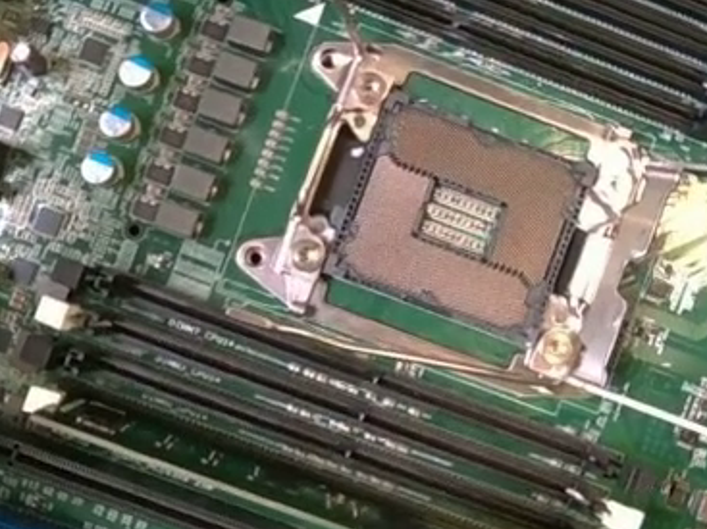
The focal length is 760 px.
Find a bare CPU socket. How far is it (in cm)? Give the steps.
Location: (465, 208)
Opposite edges: (358, 183), (562, 252)
Size in the image = sqrt((562 - 358)^2 + (252 - 183)^2) = 215 px
Physical size ≈ 5.7 cm
Depth = focal length * physical size / size in the image = 760 * 5.7 / 215 = 20.1 cm
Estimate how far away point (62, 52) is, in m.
0.200
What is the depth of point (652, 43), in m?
0.205
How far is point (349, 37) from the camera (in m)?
0.202
